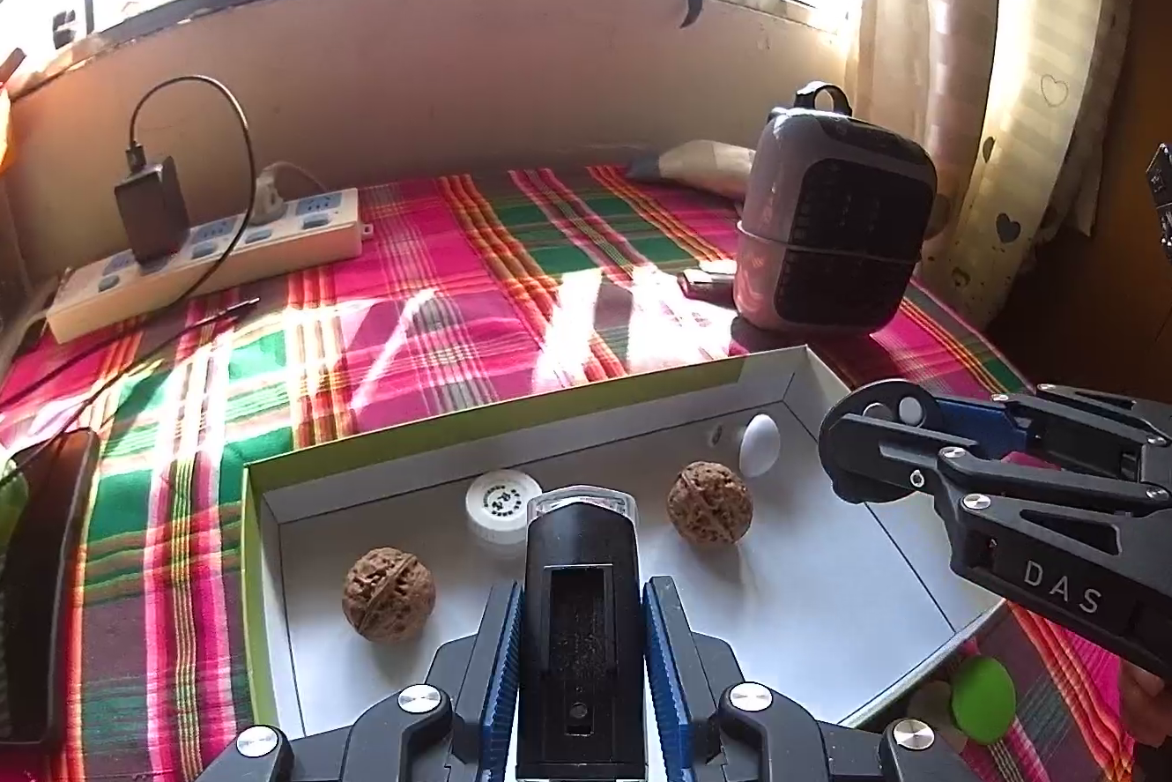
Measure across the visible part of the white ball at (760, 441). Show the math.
Actual size ~ 2.5 cm
Opposite edges: (760, 413), (760, 474)
Size in pixels = 474 - 413 = 61 px
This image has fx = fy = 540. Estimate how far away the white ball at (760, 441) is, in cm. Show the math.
Depth = focal length * actual size / size in pixels = 540 * 2.5 / 61 = 22.1 cm
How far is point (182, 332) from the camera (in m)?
0.263
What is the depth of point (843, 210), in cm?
23.6
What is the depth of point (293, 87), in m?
0.341
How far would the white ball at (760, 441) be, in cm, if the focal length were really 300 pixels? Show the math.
Depth = focal length * actual size / size in pixels = 300 * 2.5 / 61 = 12.3 cm
